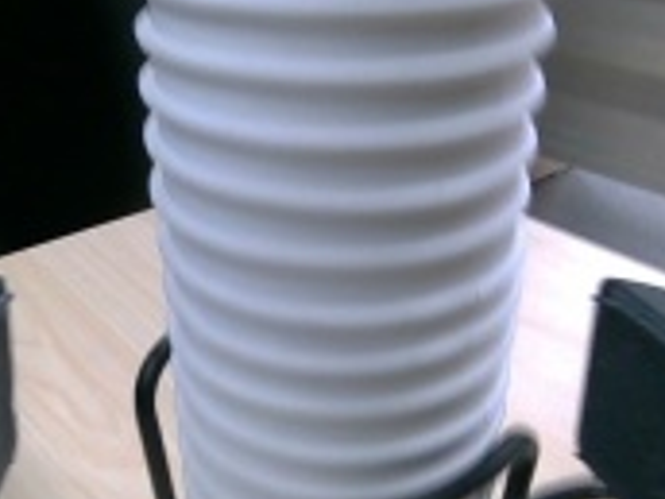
Give me the depth of pixel x=415, y=214. Measured from the camera, pixel x=415, y=214 is 0.17 m away.
What's the depth to pixel x=612, y=195? The camera depth at pixel x=612, y=195 is 1.78 m.
Compare the depth of pixel x=164, y=203 and pixel x=280, y=117; which is closer to the camera? In the comparison between pixel x=164, y=203 and pixel x=280, y=117, the closer to the camera is pixel x=280, y=117.
Tell me if pixel x=415, y=326 is farther away than pixel x=608, y=63. nope
